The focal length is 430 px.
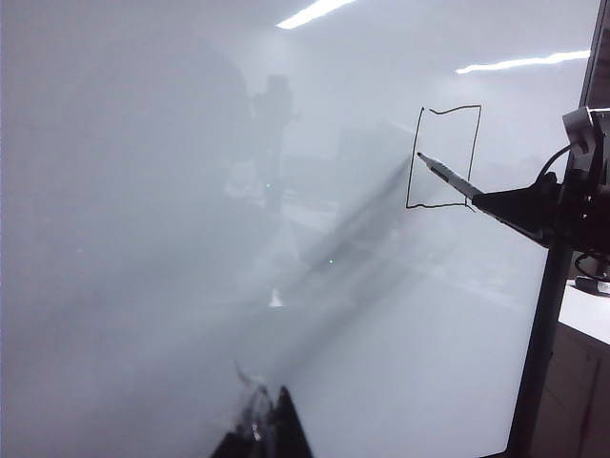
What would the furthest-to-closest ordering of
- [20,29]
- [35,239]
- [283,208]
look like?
[283,208] > [35,239] > [20,29]

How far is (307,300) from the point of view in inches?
20.31

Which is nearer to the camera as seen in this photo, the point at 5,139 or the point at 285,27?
the point at 5,139

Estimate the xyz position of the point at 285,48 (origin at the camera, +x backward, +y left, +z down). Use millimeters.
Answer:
(-436, 28, -183)

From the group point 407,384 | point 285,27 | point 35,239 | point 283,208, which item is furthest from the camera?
point 407,384

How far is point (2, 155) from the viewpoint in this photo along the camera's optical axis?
0.364 metres

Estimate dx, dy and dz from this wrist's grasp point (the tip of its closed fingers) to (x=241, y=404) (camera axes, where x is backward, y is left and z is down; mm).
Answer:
(-417, 75, 167)

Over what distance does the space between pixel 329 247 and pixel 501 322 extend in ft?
1.076

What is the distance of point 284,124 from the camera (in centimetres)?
45.5

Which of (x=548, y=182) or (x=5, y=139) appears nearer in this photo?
(x=5, y=139)

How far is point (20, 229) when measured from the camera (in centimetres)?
38.3

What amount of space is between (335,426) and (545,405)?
1.530 metres

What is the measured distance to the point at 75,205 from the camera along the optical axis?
39.5cm

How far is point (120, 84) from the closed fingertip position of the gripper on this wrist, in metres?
0.371

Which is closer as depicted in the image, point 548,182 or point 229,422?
point 548,182

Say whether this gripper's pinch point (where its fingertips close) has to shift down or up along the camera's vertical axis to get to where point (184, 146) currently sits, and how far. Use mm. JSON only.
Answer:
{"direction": "up", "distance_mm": 119}

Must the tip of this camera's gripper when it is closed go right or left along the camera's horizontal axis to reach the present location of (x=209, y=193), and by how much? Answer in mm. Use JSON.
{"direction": "left", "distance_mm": 97}

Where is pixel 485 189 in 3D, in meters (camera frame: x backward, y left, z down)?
(-0.586, -0.233, -0.055)

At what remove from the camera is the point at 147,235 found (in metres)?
0.426

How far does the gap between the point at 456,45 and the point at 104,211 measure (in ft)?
1.418

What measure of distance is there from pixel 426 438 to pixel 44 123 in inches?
24.72

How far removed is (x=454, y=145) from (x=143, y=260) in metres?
0.393

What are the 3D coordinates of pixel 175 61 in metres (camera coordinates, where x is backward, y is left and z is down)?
(-0.398, 0.126, -0.154)

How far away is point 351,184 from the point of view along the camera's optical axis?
19.87 inches

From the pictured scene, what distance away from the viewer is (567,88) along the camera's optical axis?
60.8 centimetres

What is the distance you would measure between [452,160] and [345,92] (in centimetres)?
17.6

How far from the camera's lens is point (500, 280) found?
25.18 inches
